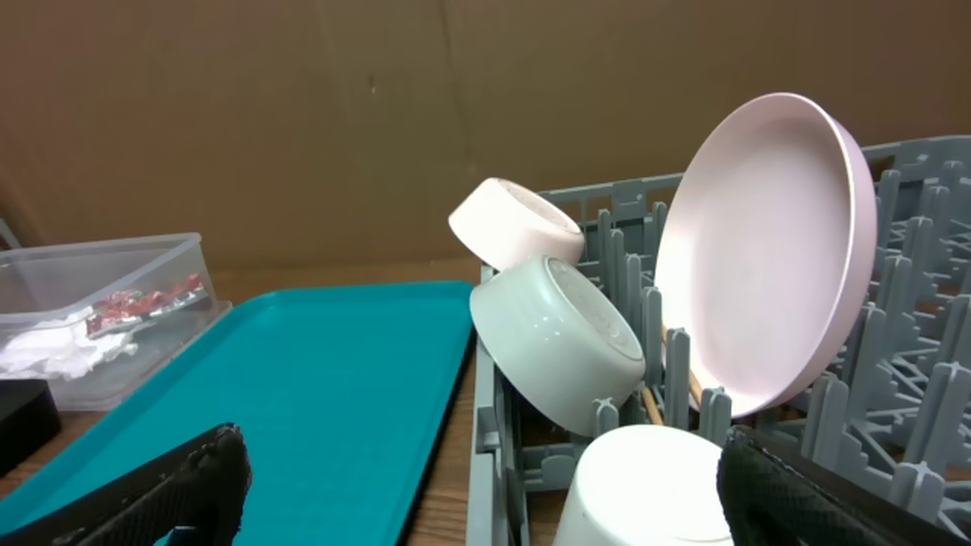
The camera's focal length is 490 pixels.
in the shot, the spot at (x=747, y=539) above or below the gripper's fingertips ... below
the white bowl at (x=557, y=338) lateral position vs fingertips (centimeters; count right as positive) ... 4
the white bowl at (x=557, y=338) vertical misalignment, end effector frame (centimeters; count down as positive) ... 7
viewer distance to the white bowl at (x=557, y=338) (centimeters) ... 26
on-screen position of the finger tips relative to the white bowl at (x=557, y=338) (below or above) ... below
